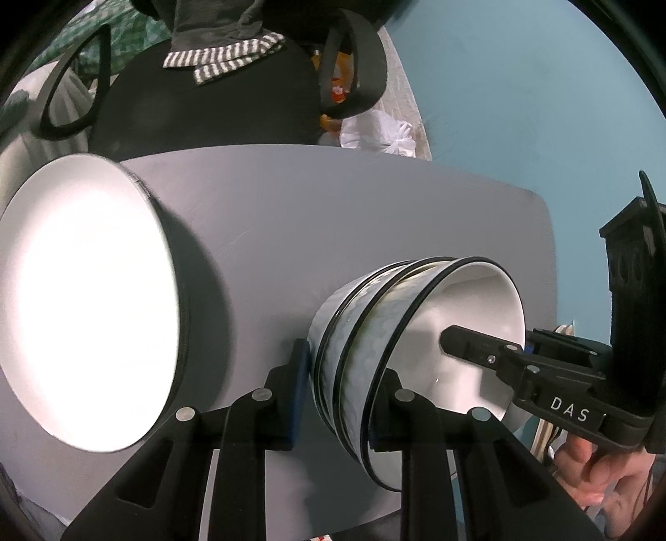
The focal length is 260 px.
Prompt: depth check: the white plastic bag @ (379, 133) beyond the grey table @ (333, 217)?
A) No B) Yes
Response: B)

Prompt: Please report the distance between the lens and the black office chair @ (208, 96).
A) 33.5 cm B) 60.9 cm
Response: A)

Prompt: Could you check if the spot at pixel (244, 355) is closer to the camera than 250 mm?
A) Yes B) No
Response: A)

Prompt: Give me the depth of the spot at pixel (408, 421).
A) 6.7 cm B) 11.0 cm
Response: A)

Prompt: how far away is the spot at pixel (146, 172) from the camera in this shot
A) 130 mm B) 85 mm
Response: A)

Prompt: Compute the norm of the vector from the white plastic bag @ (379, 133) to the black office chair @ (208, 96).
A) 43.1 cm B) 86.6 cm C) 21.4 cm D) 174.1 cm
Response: A)

